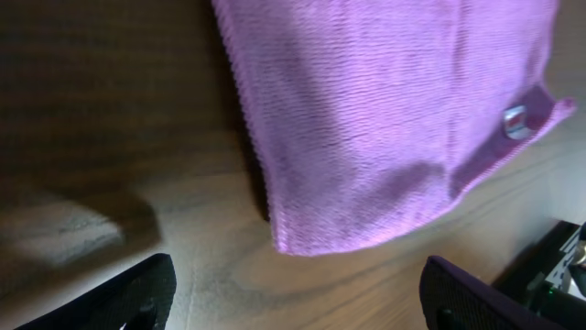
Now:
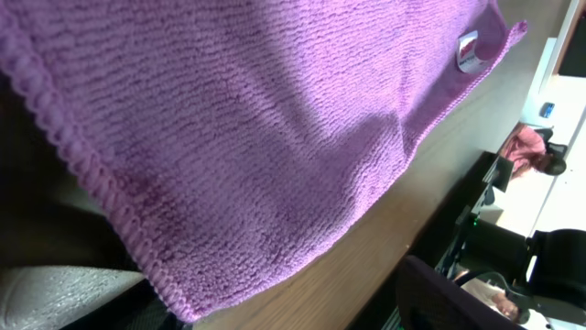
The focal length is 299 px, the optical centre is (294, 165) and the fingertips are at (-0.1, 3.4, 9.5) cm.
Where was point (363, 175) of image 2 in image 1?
[410, 199]
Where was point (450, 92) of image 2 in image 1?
[497, 153]
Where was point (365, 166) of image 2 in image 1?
[412, 193]
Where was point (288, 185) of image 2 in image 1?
[356, 191]
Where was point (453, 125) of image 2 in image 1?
[514, 185]
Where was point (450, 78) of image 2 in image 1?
[497, 142]
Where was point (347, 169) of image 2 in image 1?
[398, 192]
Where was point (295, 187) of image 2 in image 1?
[360, 194]
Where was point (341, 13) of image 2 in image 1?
[398, 84]
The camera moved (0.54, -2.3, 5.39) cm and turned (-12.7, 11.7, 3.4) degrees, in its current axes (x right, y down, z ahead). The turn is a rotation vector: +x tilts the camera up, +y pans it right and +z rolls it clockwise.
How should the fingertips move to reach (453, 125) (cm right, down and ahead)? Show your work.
Match in image 1: (514, 185)
Lens distortion: small
Corrected for the turn = (514, 185) rotated by (12.7, -11.7, -3.4) degrees = (432, 110)
Shift in x = 432 − 453 = -21 px
Pixels from centre = 432 − 294 = 138 px
Depth = (focal length × move right − pixels from centre × move ahead) ÷ shift = (299 × 0.54 − 138 × 5.39) ÷ (-21) = (161.46 − 743.82) ÷ (-21) = -582.36 ÷ (-21) = 27.7 cm
Right of the camera ≈ 14.9 cm
Down from the camera ≈ -3.8 cm
From the fingertips = (right, down, depth) − fingertips = (14.9, -3.8, 27.7) − (-0.1, 3.4, 9.5) = (15.0, -7.2, 18.2) cm
Between the fingers? no
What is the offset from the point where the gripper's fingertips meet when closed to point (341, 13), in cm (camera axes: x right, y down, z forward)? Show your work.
Match in image 1: (398, 84)
Lens distortion: small
Corrected for the turn = (398, 84) rotated by (12.7, -11.7, -3.4) degrees = (332, 8)
Shift in x = 332 − 341 = -9 px, too small to triangulate
Depth by eye ≈ 10.4 cm
Right of the camera = (x − centre x) × depth ÷ focal length = (341 − 294) × 10.4 ÷ 299 = 1.6 cm
Down from the camera = (y − centre y) × depth ÷ focal length = (13 − 165) × 10.4 ÷ 299 = -5.3 cm
From the fingertips = (right, down, depth) − fingertips = (1.6, -5.3, 10.4) − (-0.1, 3.4, 9.5) = (1.7, -8.7, 0.9) cm
Between the fingers? no
